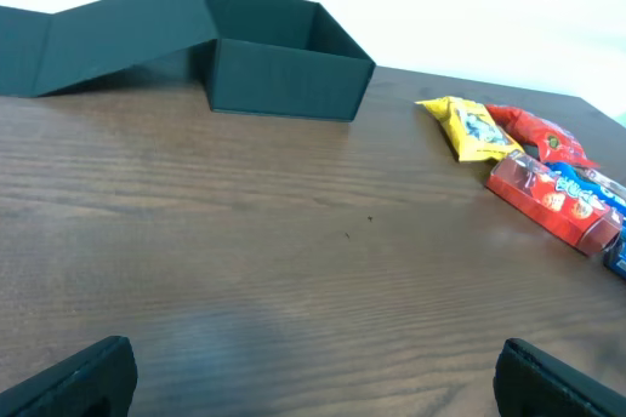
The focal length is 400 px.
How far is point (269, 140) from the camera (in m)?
0.423
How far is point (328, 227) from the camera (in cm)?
35.0
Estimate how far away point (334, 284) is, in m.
0.306
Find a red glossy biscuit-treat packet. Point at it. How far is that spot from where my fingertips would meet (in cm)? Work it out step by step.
Where the fingertips would meet: pixel (308, 358), depth ~ 9.5 cm
Red glossy biscuit-treat packet: pixel (534, 131), depth ~ 55.6 cm
Forward = object depth - fingertip depth = 55.6 - 9.5 = 46.1 cm
Right of the fingertips ~ 31.6 cm
Down from the fingertips ~ -15.8 cm
Distance = sqrt(forward**2 + right**2 + down**2) = sqrt(46.1**2 + 31.6**2 + (-15.8)**2) = 58.1 cm
